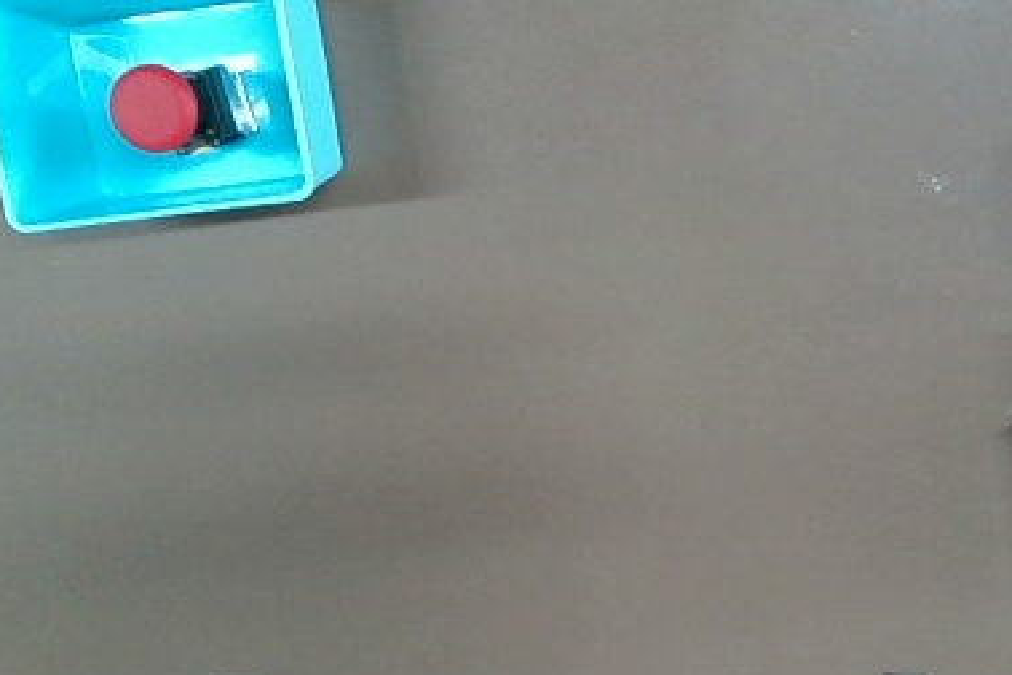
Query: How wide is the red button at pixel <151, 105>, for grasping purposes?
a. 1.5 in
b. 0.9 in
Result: a. 1.5 in
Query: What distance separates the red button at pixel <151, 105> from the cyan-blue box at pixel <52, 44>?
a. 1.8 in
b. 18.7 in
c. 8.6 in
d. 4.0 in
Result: d. 4.0 in
